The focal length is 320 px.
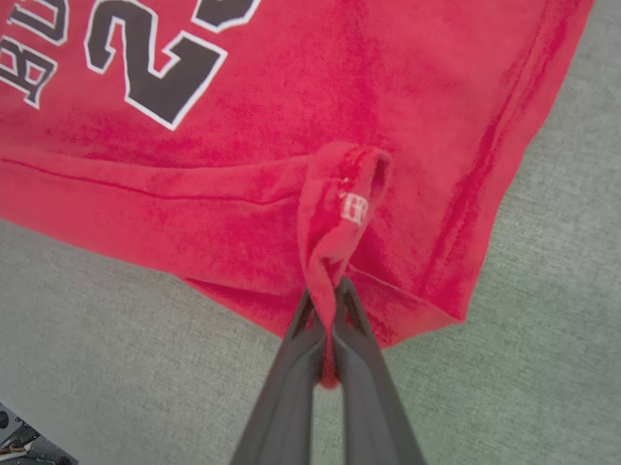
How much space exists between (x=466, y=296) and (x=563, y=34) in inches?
4.32

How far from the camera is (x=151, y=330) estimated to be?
0.157m

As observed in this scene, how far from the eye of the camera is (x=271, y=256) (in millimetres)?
133

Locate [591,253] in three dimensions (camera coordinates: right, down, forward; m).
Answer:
(0.106, 0.008, 0.115)

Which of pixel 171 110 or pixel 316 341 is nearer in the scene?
pixel 316 341

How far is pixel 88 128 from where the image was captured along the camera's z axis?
6.35 inches

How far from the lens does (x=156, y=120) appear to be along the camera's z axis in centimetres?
15.2

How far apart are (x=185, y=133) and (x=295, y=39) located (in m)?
0.065

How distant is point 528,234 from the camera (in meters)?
0.120

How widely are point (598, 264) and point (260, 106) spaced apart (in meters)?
0.149

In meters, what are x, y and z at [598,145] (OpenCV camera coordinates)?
(0.111, -0.034, 0.118)

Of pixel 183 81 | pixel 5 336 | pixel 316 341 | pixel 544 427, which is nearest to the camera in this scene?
pixel 316 341

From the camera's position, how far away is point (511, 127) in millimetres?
118

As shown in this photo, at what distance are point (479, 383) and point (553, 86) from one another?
0.389 feet

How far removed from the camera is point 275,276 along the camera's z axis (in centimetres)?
13.2

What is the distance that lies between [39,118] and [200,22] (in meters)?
0.102

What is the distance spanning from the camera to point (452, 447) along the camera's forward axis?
0.406 ft

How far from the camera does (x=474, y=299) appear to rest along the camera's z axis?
0.123 meters

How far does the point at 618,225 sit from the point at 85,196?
23.1 centimetres

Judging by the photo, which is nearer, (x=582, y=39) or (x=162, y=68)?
(x=582, y=39)

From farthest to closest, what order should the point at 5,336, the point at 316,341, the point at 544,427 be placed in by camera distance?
the point at 5,336
the point at 544,427
the point at 316,341

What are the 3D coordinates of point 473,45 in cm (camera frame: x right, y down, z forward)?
(6.3, -7.2, 12.0)
